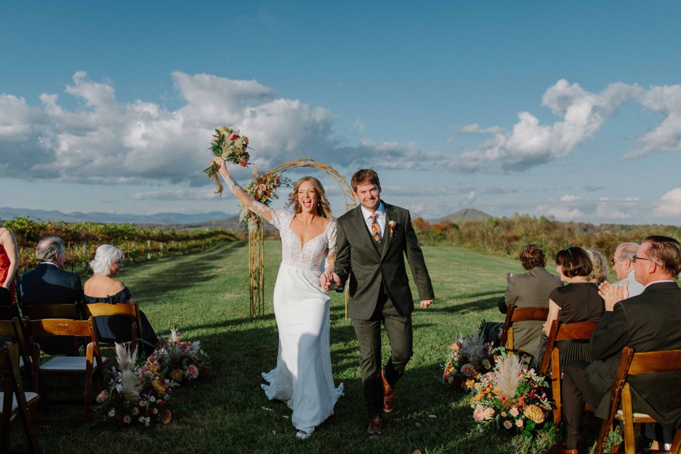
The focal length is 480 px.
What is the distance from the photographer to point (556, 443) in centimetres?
401

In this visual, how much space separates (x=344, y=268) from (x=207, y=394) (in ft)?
7.50

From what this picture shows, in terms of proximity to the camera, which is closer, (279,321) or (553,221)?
(279,321)

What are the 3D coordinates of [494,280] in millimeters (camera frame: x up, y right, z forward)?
(-2281, 6525, 20272)

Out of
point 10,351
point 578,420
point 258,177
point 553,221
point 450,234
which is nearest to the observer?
point 10,351

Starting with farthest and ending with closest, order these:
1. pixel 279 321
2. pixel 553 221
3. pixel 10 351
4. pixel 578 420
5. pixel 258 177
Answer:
pixel 553 221, pixel 258 177, pixel 279 321, pixel 578 420, pixel 10 351

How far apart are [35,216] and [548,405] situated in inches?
925

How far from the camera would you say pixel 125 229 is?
1213 inches

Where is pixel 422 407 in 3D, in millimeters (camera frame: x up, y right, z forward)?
(-1933, 873, 5041)

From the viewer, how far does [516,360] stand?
14.5ft

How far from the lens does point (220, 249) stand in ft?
165

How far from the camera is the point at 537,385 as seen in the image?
14.2 feet

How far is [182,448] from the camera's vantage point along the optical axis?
4.03m

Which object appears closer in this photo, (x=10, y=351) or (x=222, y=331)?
(x=10, y=351)

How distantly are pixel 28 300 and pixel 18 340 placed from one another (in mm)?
1602

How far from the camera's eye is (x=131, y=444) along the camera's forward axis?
4.08 m

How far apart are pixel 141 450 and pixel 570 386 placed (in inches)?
144

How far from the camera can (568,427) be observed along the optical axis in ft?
12.8

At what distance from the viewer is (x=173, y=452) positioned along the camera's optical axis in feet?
13.0

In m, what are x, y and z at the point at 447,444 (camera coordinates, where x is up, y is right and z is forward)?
(-1.93, 0.95, 4.18)

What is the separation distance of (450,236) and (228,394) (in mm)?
45788

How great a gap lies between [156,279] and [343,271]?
16.0m

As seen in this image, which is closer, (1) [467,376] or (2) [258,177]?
(1) [467,376]
